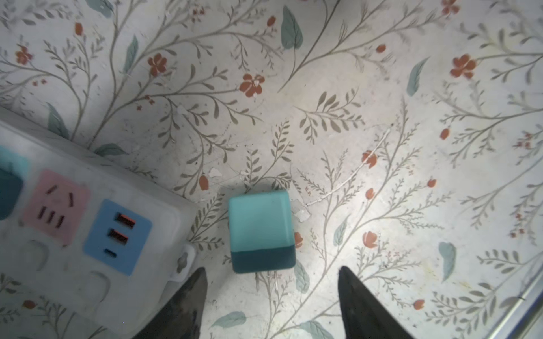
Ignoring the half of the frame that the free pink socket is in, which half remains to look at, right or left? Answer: right
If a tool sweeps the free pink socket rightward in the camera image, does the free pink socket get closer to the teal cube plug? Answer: yes
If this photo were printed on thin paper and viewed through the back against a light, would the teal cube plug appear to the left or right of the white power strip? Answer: left
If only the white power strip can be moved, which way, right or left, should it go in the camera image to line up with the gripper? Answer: right
